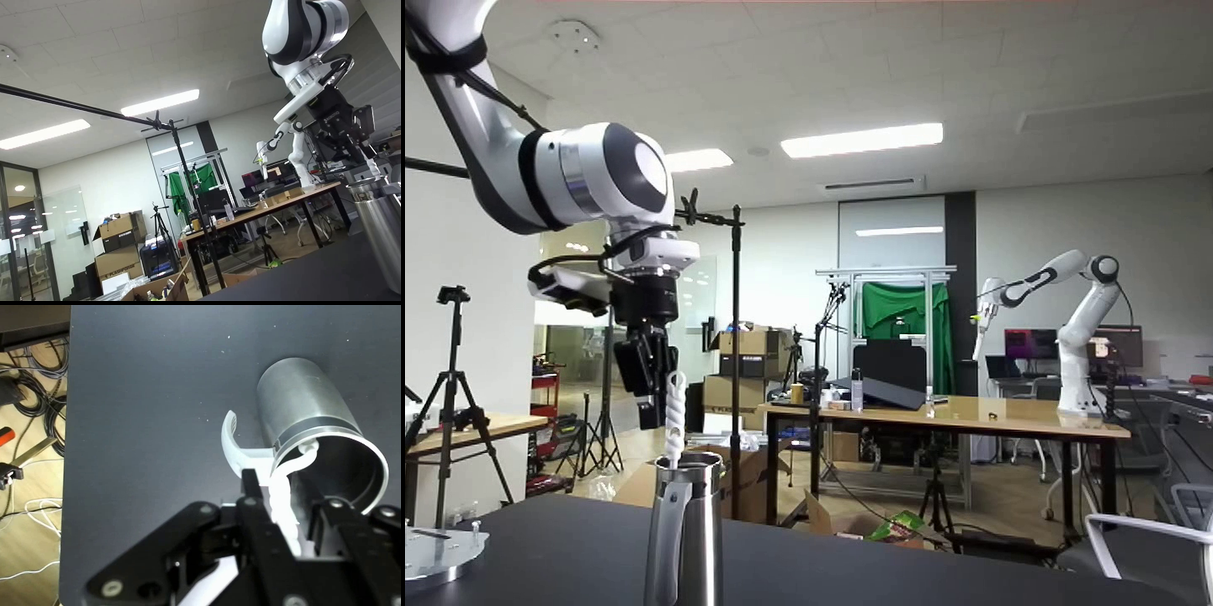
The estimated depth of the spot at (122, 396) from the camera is 46cm.
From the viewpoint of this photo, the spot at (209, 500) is 53cm away.
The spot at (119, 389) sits 46cm from the camera.
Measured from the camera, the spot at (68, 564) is 66cm away.
